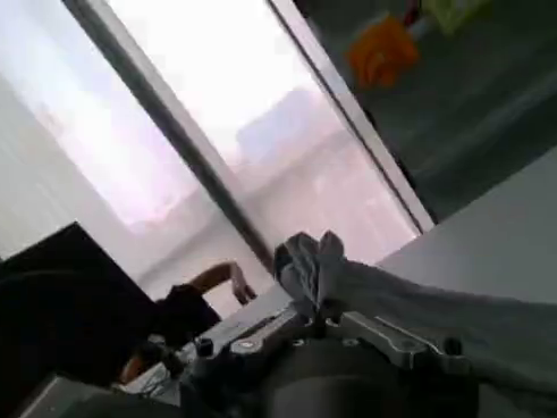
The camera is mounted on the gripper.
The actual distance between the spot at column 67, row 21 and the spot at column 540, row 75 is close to 1.92 m.
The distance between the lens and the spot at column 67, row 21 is 1.72 m.
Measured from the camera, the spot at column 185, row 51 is 1.70 m away.
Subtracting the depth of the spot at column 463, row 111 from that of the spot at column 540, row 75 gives -0.20 m.
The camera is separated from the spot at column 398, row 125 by 1.48 m.
